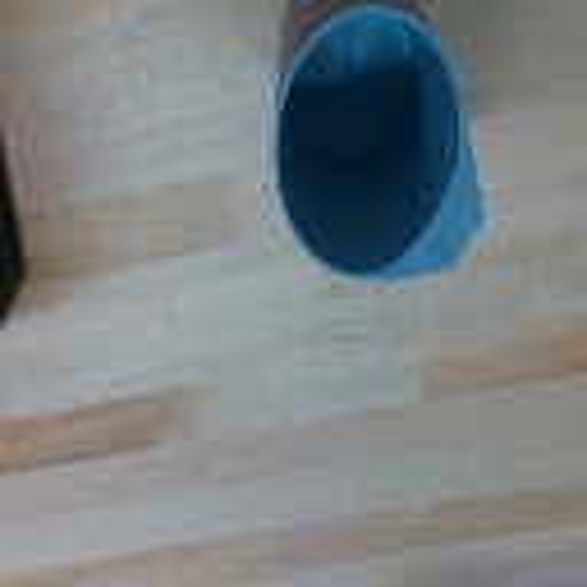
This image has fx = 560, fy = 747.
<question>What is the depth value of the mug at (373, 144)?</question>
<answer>339 mm</answer>
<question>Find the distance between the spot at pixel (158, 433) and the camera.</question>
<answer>412 mm</answer>
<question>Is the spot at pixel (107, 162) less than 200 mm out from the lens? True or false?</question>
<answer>false</answer>
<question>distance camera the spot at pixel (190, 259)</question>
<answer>362 mm</answer>
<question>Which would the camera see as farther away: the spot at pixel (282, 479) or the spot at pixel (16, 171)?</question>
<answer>the spot at pixel (282, 479)</answer>
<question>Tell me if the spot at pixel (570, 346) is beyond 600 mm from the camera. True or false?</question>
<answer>false</answer>
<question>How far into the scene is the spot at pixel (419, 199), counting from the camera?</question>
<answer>271 mm</answer>
